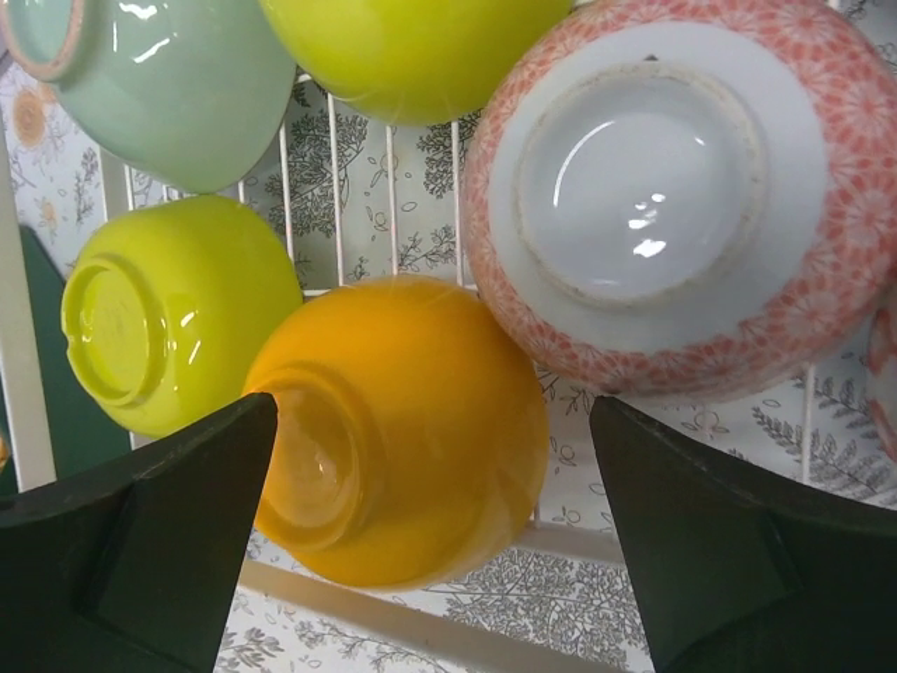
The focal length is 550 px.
| lateral correction for the pale green bowl seen at column 178, row 84 | left |
| gap fingertips the pink-patterned bowl seen at column 680, row 195 | 8.0 centimeters |
| approach-axis distance from the fingertips to the lime-yellow bowl seen at column 182, row 286 | 6.0 centimeters |
| side offset from the fingertips to the lime-yellow bowl seen at column 182, row 286 | 9.1 centimeters to the left |
| the pale green bowl seen at column 178, row 84 forward separation from the jaw tips along the tool axis | 9.9 centimeters |
| side offset from the fingertips to the dish rack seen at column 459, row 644 | 0.7 centimeters to the right |
